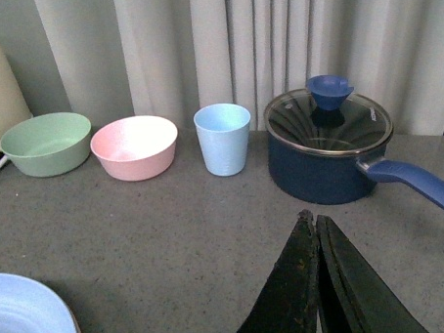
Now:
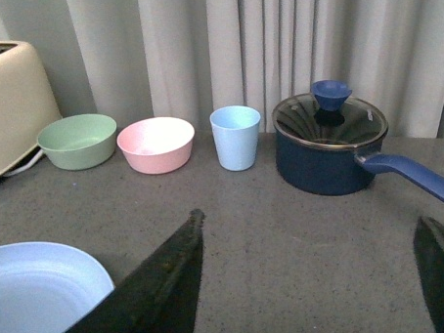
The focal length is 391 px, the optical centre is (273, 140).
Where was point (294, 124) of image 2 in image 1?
[289, 124]
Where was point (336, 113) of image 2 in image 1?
[336, 113]
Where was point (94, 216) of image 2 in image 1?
[63, 232]
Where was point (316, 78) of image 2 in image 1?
[312, 73]
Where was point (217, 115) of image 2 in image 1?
[202, 116]
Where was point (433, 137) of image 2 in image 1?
[440, 134]
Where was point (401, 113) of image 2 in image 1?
[404, 109]
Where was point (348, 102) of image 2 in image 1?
[349, 98]
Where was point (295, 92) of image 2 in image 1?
[290, 87]
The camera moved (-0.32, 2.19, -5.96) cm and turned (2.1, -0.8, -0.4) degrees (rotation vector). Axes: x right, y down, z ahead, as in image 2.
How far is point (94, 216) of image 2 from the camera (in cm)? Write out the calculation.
Same point in image 1: (63, 232)
Lens distortion: small
Without the rotation = (63, 232) rotated by (-2.1, 0.8, 0.4) degrees = (67, 245)
Disparity in y = 245 - 216 = 29 px
Pixels from centre = 245 - 140 = 105 px
Depth = (focal length × move down - pixels from centre × move ahead) / disparity = (391 × 2.19 - 105 × (-5.96)) / 29 = (856.29 - (-625.8)) / 29 = 1482.09 / 29 = 51.1 cm
